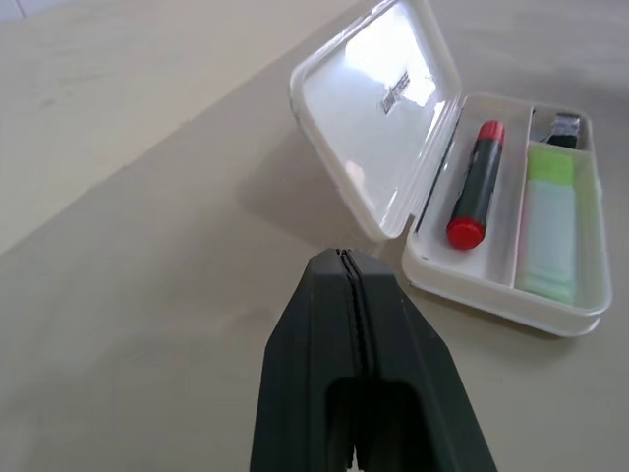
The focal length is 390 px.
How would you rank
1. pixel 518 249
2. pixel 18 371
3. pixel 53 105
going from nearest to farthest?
pixel 18 371 → pixel 518 249 → pixel 53 105

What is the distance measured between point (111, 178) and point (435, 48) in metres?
0.244

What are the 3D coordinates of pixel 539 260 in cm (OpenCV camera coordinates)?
(10.7, 1.1, 18.3)

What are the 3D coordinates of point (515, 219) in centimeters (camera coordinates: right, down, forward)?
(10.6, -0.9, 20.2)

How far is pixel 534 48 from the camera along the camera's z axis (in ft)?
1.319

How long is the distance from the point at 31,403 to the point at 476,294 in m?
0.179

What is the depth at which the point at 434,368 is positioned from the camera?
6.2cm

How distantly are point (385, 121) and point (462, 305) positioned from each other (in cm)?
10.0

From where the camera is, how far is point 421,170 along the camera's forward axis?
219 mm

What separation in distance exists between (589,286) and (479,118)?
161mm

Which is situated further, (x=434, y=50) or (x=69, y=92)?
(x=69, y=92)

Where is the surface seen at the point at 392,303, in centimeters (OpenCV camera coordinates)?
(1.4, 1.2, 6.9)

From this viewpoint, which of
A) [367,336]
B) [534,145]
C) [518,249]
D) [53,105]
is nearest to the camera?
[367,336]

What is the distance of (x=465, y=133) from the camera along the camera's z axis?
0.273 meters

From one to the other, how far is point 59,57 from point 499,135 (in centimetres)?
45.0

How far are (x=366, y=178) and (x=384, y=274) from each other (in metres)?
0.099

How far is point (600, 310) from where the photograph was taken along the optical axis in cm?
15.2

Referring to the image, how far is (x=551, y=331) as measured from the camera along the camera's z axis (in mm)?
155

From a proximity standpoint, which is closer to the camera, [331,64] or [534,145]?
[331,64]

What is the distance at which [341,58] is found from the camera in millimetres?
176

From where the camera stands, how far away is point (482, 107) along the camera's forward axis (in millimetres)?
294

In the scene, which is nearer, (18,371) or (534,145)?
(18,371)

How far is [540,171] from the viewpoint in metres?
0.221
